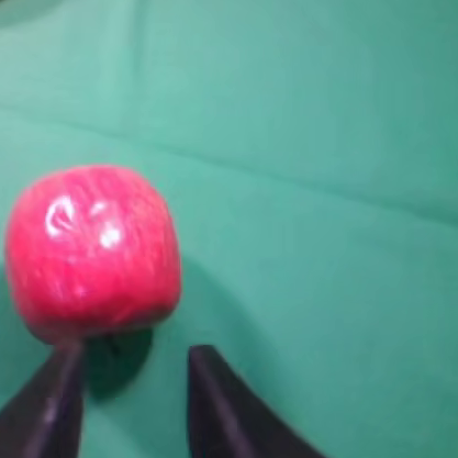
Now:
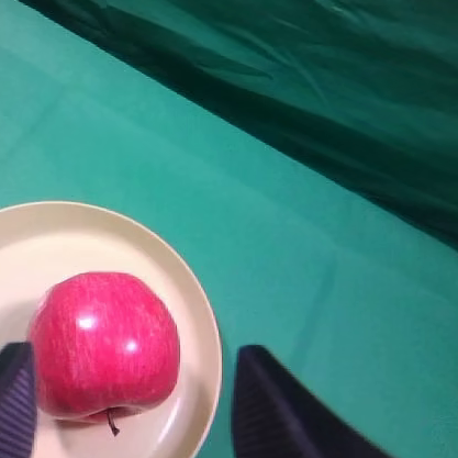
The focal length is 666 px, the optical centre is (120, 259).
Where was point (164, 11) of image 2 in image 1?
out of view
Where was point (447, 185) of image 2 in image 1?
out of view
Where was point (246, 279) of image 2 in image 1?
out of view
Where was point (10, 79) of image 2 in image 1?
out of view
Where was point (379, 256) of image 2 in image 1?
out of view
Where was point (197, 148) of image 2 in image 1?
out of view
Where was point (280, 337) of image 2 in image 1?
out of view
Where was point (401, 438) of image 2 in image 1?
out of view
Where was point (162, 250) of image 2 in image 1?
out of view
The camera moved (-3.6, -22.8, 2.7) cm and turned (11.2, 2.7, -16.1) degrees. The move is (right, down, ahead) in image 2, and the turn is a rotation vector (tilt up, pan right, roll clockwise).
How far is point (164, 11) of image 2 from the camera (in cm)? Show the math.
Match in image 1: out of view, so can't triangulate
Estimated depth ≈ 43.8 cm
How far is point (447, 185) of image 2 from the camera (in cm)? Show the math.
Match in image 1: out of view, so can't triangulate
Estimated depth ≈ 43.6 cm
